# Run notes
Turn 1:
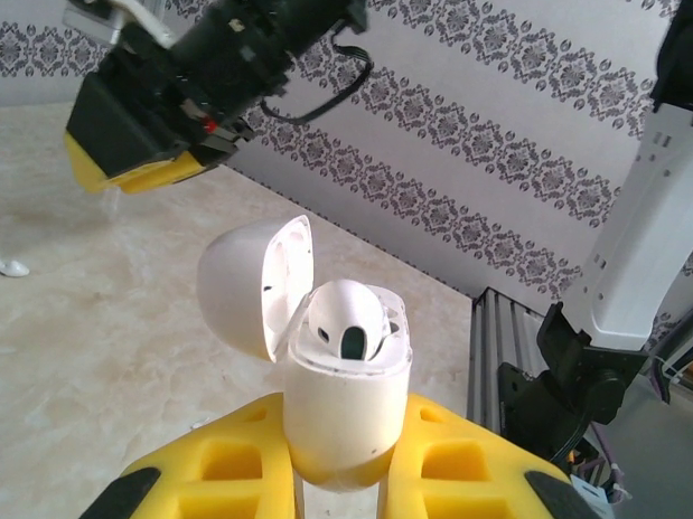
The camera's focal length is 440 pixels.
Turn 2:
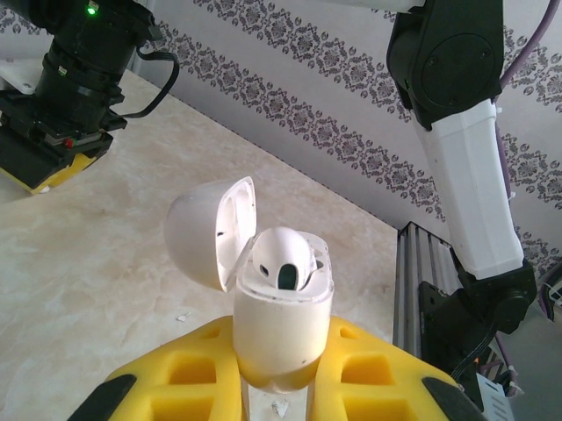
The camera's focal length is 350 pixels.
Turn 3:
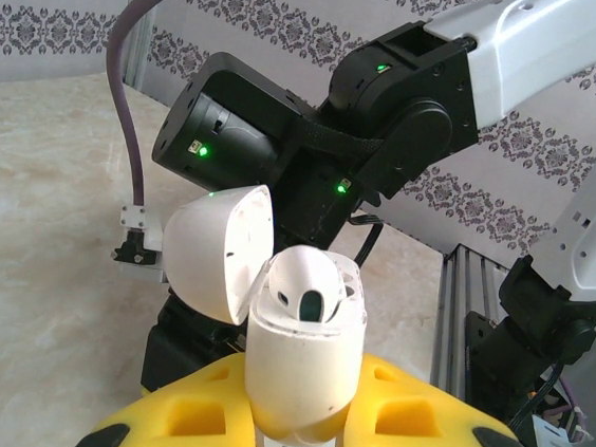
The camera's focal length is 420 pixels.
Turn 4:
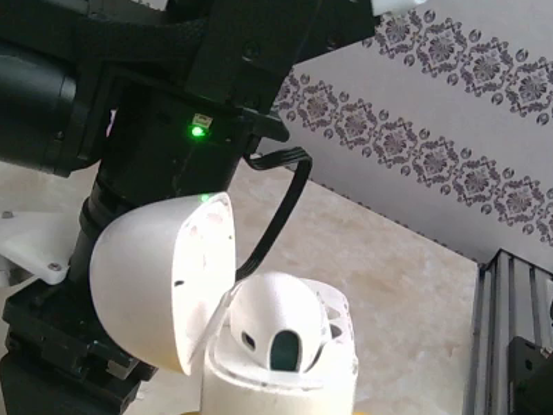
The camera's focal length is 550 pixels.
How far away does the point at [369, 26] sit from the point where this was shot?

20.1cm from the camera.

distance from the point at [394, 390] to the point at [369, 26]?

Just about 32.1cm.

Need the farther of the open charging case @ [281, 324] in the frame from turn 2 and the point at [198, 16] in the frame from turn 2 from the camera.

The point at [198, 16] in the frame from turn 2.

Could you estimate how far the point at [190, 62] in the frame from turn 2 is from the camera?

75.7cm.

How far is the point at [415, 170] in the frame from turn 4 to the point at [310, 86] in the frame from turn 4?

About 18.6cm apart.

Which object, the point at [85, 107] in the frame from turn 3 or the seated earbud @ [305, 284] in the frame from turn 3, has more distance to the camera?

That's the point at [85, 107] in the frame from turn 3.

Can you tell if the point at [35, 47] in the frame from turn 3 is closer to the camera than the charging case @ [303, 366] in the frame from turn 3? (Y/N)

N

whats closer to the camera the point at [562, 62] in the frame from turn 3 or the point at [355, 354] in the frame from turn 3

The point at [355, 354] in the frame from turn 3 is nearer the lens.

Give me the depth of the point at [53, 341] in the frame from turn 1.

32.7cm, roughly.

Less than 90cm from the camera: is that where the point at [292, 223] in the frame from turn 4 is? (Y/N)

Y

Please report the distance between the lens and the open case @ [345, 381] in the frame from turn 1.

Somewhere near 6.4cm.

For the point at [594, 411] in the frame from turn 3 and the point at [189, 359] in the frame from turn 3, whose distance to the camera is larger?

That's the point at [594, 411] in the frame from turn 3.

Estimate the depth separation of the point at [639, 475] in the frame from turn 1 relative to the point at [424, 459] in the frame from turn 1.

Approximately 42.7cm.

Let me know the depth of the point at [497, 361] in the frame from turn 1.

Somewhere near 57.7cm.

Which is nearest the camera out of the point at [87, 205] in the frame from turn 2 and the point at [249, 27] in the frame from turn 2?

It looks like the point at [87, 205] in the frame from turn 2 is nearer.

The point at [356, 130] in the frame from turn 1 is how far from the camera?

Roughly 72.4cm.

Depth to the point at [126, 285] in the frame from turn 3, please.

I'd estimate 38.0cm.

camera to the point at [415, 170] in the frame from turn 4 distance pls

Approximately 75.4cm.

